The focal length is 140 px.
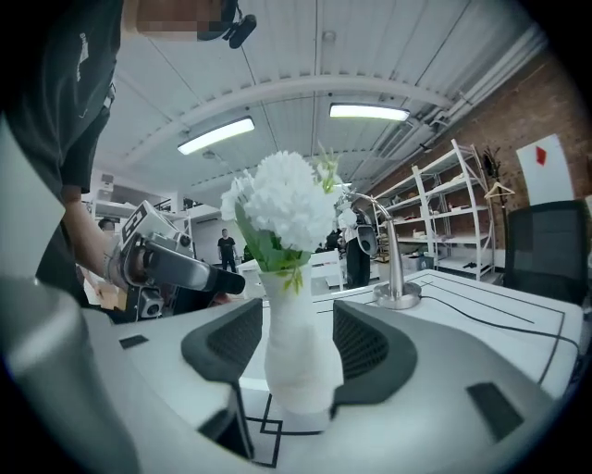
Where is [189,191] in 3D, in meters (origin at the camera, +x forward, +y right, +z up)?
(3.335, -3.096, 1.255)

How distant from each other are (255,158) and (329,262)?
2722 mm

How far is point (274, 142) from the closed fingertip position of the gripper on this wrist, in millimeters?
2921

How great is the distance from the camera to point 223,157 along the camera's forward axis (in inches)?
97.47

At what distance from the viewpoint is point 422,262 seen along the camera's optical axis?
1.992 meters

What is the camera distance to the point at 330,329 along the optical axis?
0.311m

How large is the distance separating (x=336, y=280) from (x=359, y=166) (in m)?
3.299

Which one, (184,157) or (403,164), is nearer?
(184,157)

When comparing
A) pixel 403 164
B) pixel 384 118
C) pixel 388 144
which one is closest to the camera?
pixel 384 118

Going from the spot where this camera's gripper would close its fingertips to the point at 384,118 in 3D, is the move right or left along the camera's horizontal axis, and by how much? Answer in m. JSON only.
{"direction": "right", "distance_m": 1.244}

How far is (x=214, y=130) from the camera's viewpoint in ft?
4.481

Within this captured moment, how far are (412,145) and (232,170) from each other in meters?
4.105

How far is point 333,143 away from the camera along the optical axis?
2.650m

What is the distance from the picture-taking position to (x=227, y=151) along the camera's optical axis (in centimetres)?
230.9

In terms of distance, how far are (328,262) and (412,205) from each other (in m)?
3.083

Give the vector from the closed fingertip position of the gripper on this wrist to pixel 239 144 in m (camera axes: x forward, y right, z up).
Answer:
(2.109, -1.061, 1.719)

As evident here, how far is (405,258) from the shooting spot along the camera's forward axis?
8.082ft

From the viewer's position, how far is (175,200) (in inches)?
106.68

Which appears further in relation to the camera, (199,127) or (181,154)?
(181,154)

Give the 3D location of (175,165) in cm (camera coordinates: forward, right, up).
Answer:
(214.4, -249.2, 142.7)

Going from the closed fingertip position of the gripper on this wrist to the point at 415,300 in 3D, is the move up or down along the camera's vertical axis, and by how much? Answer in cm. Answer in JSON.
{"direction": "down", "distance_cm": 12.7}

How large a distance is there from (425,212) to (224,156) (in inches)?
157.40

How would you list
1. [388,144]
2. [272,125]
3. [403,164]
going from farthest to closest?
[403,164], [388,144], [272,125]

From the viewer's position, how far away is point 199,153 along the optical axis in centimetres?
209.8

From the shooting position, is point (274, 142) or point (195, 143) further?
point (274, 142)

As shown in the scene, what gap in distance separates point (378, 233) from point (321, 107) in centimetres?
356.5

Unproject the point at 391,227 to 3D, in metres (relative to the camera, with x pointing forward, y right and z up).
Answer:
(0.360, 0.276, 0.022)
